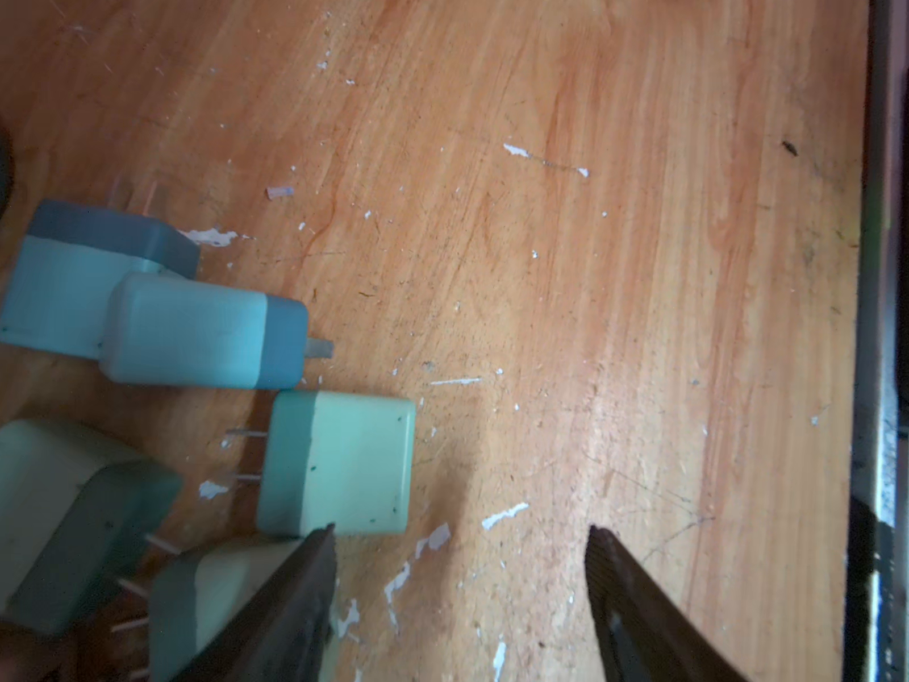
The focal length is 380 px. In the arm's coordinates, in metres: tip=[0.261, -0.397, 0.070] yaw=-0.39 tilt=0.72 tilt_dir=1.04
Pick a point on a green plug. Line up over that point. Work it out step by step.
Green plug: pixel (338, 464)
Where the gripper would land: (439, 507)
Gap right in the picture ≈ -0.034 m
Gap up in the picture ≈ 0.017 m
Picture right, in the arm's axes = (cos(yaw), sin(yaw)) = (cos(-0.39), sin(-0.39)) = (0.925, -0.380)
Picture up, in the arm's axes = (-sin(yaw), cos(yaw)) = (0.380, 0.925)
Move = gap right × picture right + gap up × picture up = -0.034 × (0.925, -0.380) + 0.017 × (0.380, 0.925) = (-0.025, 0.029) m
New position = tip + move = (0.261, -0.397) + (-0.025, 0.029) = (0.236, -0.368) m
Length of the move = √((-0.025)² + 0.029²) = 0.038 m
Lined up before moving (within 0.02 m)? 0.038 ≥ 0.02, so no
